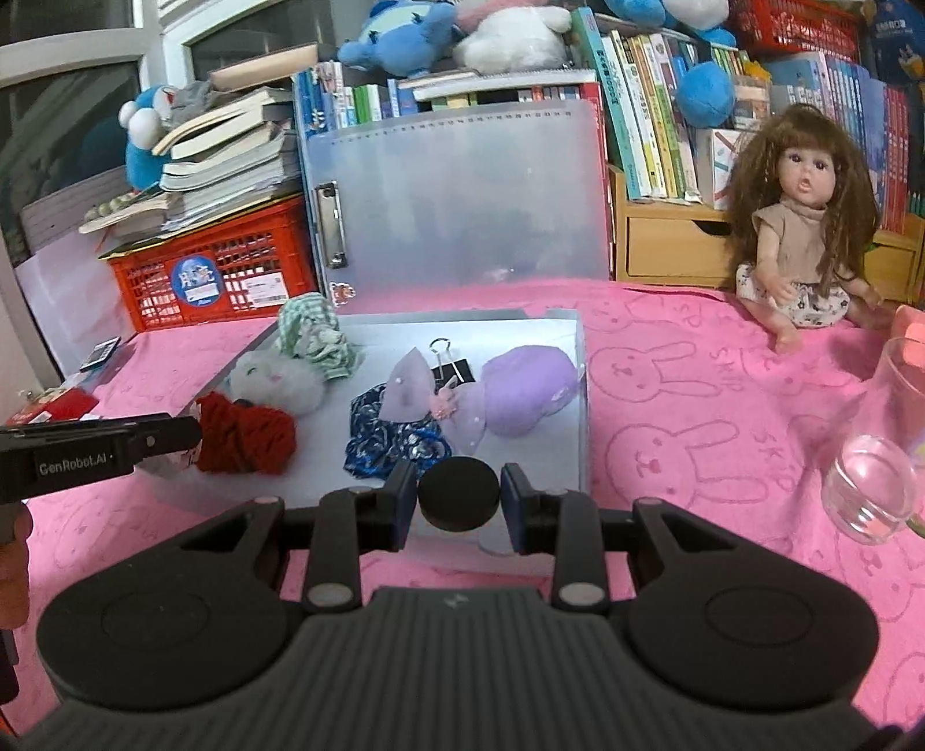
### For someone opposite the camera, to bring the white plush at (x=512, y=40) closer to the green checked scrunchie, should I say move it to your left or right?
right

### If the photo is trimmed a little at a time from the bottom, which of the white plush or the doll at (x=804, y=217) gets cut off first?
the doll

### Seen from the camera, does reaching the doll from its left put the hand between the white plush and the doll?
yes

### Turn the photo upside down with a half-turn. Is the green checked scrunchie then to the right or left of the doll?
right

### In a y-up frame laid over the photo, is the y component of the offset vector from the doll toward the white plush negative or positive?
positive

